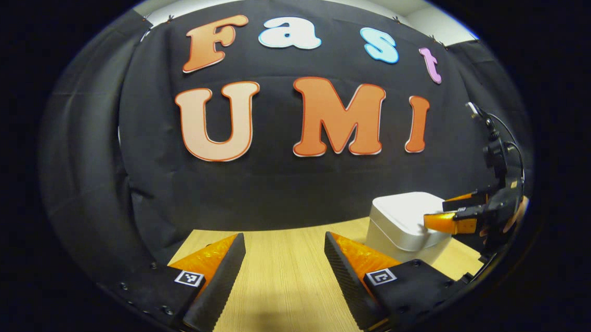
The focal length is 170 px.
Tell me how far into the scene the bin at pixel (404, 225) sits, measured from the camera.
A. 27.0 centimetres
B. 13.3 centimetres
A
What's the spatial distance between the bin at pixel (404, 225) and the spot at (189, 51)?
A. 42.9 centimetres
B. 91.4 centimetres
B
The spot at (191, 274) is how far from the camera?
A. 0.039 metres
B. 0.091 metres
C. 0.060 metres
C
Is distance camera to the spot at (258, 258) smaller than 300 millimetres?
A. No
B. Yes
A
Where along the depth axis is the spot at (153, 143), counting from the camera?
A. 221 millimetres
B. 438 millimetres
B
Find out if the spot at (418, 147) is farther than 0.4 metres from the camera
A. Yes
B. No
A
